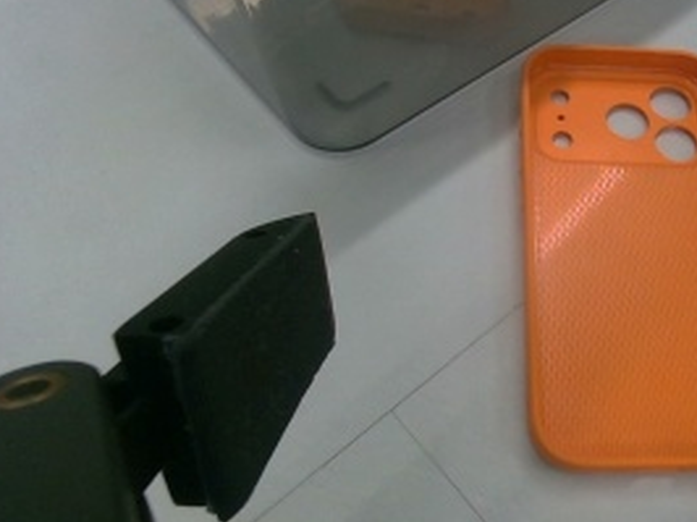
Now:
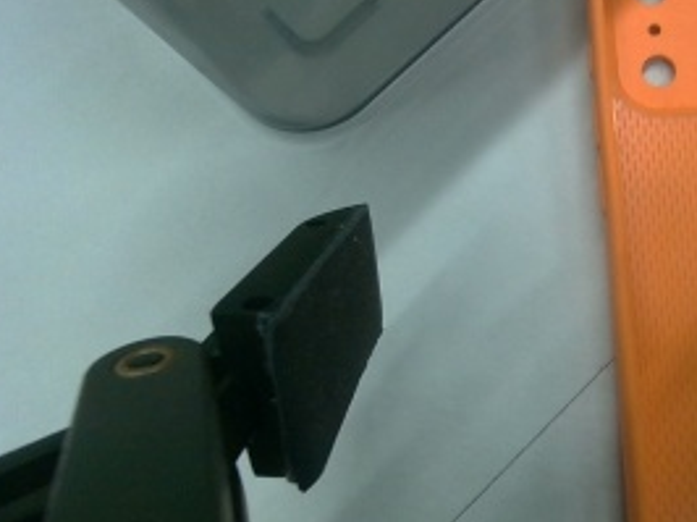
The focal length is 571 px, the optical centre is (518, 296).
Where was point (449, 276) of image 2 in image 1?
[418, 245]
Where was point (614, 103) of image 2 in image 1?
[533, 153]
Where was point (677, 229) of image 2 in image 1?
[567, 227]
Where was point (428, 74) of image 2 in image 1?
[416, 129]
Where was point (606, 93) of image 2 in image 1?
[528, 146]
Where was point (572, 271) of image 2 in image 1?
[499, 248]
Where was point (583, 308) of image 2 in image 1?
[505, 270]
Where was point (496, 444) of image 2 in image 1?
[440, 350]
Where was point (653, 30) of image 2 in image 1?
[560, 117]
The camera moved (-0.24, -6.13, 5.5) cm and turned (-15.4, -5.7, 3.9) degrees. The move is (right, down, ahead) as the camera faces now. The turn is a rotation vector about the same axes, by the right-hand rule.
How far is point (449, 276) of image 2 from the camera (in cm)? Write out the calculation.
In image 1: (418, 245)
Lens distortion: small
Corrected for the turn = (418, 245) rotated by (15.4, 5.7, -3.9) degrees = (463, 90)
Disparity in y = 90 − 276 = -186 px
Pixels from centre = 90 − 296 = -206 px
Depth = (focal length × move down − pixels from centre × move ahead) ÷ disparity = (571 × (-6.13) − (-206) × 5.5) ÷ (-186) = (-3500.23 − (-1133)) ÷ (-186) = -2367.23 ÷ (-186) = 12.7 cm
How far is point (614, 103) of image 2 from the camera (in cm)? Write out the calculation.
In image 1: (533, 153)
Lens distortion: small
Corrected for the turn = (533, 153) rotated by (15.4, 5.7, -3.9) degrees = (579, -31)
Disparity in y = -31 − 103 = -134 px
Pixels from centre = -31 − 296 = -327 px
Depth = (focal length × move down − pixels from centre × move ahead) ÷ disparity = (571 × (-6.13) − (-327) × 5.5) ÷ (-134) = (-3500.23 − (-1798.5)) ÷ (-134) = -1701.73 ÷ (-134) = 12.7 cm
